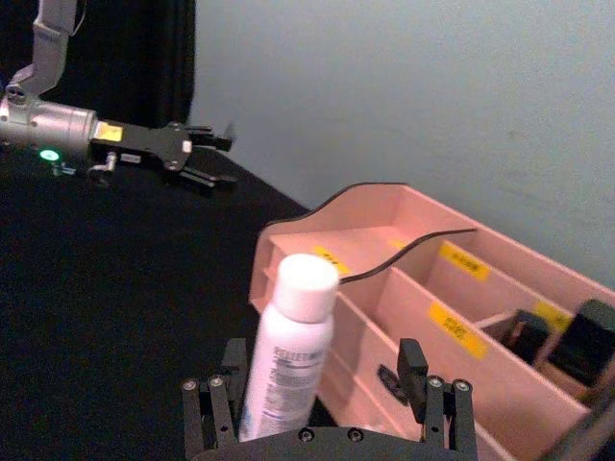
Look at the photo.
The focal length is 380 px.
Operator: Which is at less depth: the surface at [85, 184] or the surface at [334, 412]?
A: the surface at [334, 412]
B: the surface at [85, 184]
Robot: A
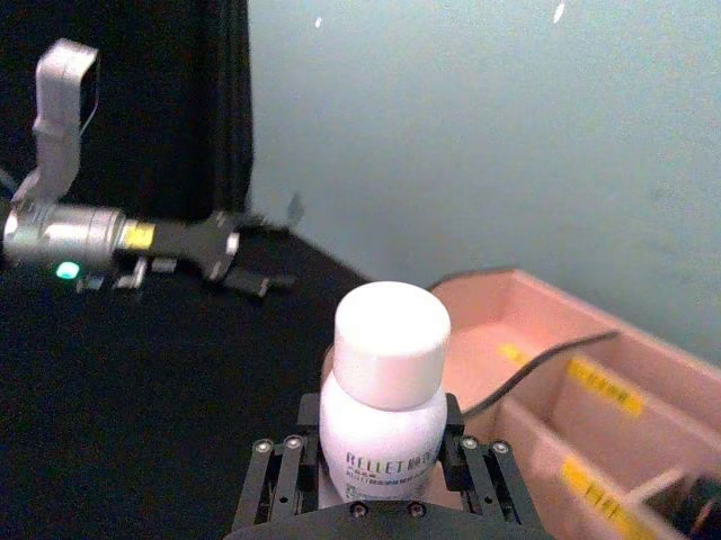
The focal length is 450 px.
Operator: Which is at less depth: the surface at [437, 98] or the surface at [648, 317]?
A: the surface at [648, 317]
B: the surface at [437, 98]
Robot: A
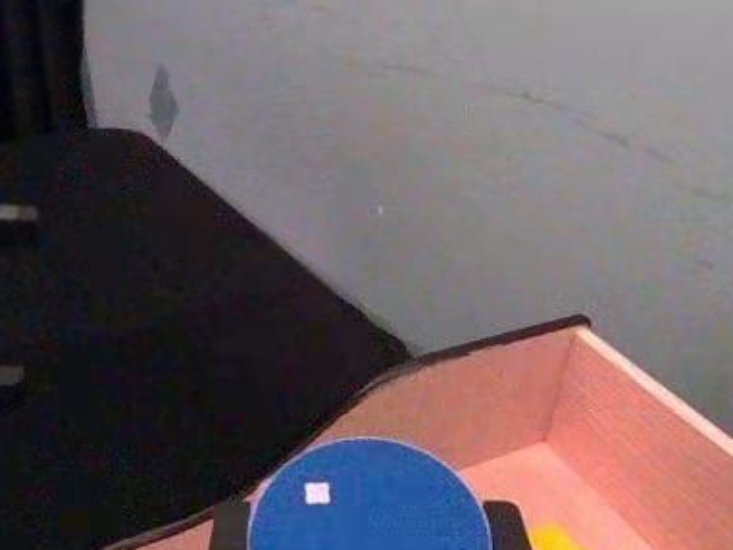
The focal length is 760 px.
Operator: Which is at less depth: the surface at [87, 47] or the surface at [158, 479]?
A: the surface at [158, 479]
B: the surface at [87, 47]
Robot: A
